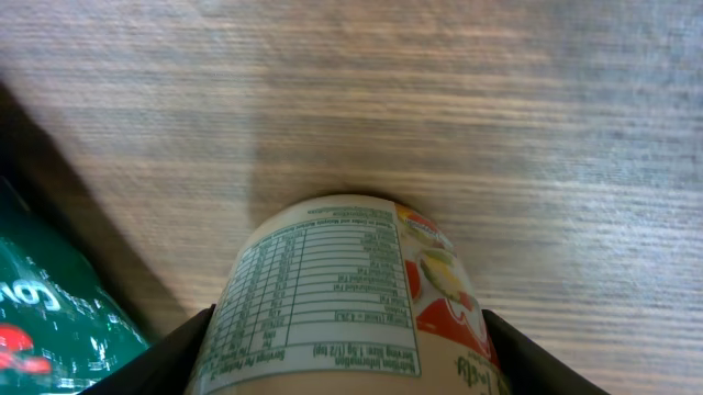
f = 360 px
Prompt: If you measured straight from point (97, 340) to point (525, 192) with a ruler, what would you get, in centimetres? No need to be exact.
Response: 14 cm

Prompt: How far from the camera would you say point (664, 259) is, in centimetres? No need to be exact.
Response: 10 cm

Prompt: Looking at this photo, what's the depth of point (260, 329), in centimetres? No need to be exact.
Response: 6 cm

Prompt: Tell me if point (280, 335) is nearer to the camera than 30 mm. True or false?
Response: false

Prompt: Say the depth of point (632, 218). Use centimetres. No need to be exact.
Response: 9 cm

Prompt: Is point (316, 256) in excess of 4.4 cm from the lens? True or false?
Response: true

